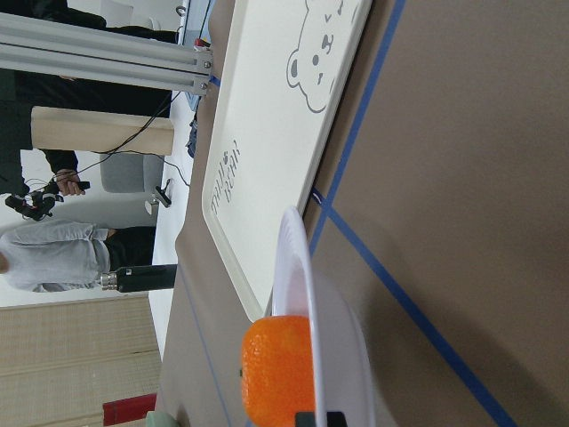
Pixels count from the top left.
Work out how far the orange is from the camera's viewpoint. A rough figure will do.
8 inches
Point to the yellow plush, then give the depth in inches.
Can't see any yellow plush
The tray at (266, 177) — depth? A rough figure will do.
18 inches
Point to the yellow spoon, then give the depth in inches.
Not in frame
